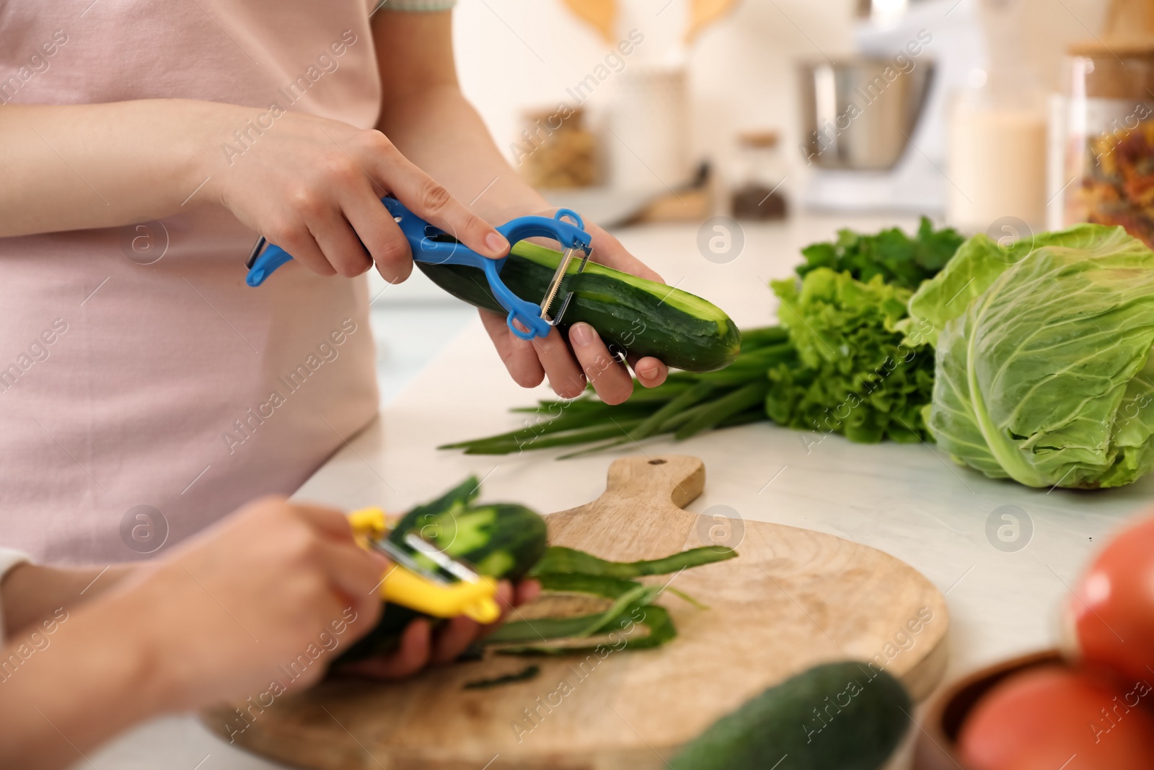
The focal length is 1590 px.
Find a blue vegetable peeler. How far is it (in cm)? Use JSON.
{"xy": [456, 252], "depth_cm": 83.7}
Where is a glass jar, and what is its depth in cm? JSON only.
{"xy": [759, 177], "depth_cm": 175.9}
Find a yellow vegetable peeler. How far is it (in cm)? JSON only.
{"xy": [424, 579], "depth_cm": 68.0}
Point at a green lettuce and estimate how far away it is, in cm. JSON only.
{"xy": [848, 360], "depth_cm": 97.8}
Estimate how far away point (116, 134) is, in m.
0.84
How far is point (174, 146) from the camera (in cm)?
83.1
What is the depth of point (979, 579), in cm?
80.3
